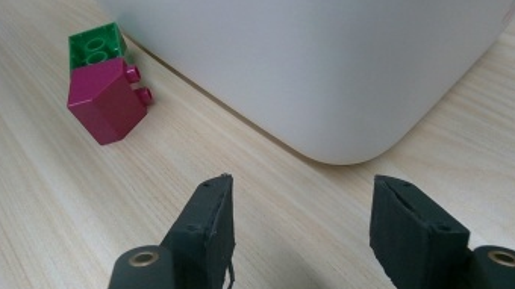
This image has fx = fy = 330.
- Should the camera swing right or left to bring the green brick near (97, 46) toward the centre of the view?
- Left.
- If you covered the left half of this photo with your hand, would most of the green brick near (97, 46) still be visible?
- No.
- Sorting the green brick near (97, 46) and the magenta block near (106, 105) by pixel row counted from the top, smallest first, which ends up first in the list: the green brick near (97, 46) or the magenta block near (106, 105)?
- The green brick.
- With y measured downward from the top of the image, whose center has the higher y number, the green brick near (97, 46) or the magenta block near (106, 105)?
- The magenta block.
